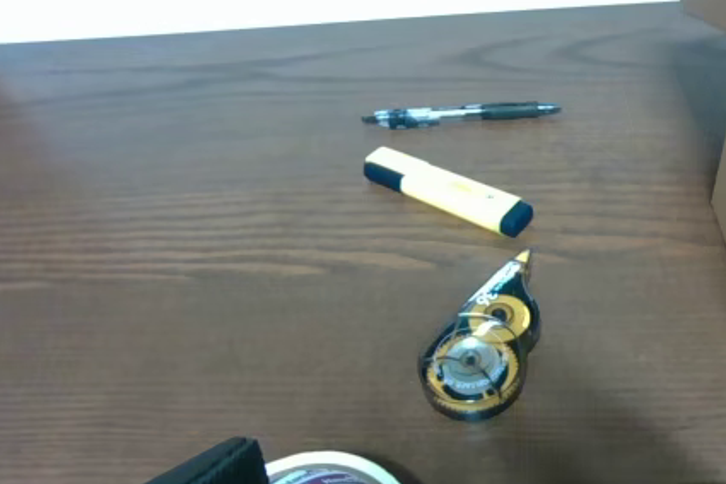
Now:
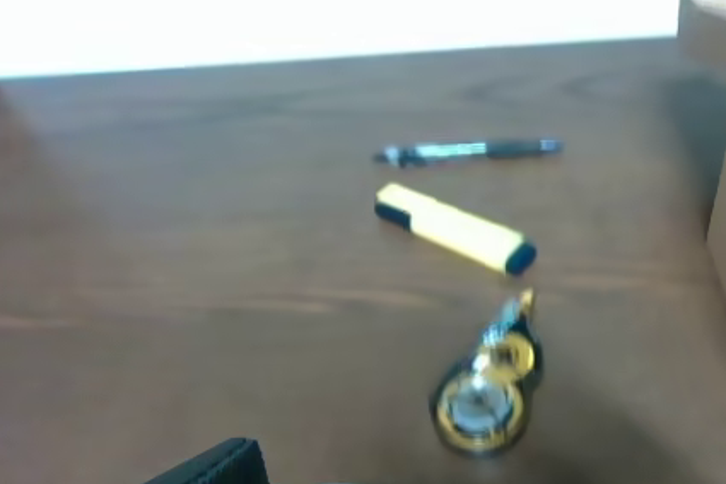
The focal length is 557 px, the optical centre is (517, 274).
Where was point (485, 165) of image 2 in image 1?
[480, 126]
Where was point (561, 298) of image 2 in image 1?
[559, 258]
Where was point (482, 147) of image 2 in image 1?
[477, 109]
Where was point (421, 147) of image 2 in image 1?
[412, 110]
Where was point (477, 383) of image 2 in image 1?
[469, 343]
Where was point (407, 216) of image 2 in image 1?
[398, 178]
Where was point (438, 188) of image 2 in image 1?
[430, 151]
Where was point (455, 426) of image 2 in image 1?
[445, 388]
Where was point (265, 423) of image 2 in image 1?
[246, 389]
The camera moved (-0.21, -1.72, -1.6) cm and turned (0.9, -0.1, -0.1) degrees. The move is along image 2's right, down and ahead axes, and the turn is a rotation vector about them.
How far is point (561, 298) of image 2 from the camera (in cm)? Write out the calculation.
Same point in image 1: (559, 258)
Lens distortion: small
Without the rotation = (559, 258) rotated by (-0.9, 0.1, 0.1) degrees = (560, 267)
Parallax in y = 267 - 298 = -31 px
Pixels from centre = 267 - 274 = -7 px
Depth = (focal length × move down - pixels from centre × move ahead) / parallax = (557 × (-1.72) - (-7) × (-1.6)) / (-31) = (-958.04 - 11.2) / (-31) = -969.24 / (-31) = 31.3 cm
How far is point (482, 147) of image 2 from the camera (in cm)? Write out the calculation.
Same point in image 1: (477, 109)
Lens distortion: small
Without the rotation = (477, 109) rotated by (-0.9, 0.1, 0.1) degrees = (478, 118)
Parallax in y = 118 - 147 = -29 px
Pixels from centre = 118 - 274 = -156 px
Depth = (focal length × move down - pixels from centre × move ahead) / parallax = (557 × (-1.72) - (-156) × (-1.6)) / (-29) = (-958.04 - 249.6) / (-29) = -1207.64 / (-29) = 41.6 cm
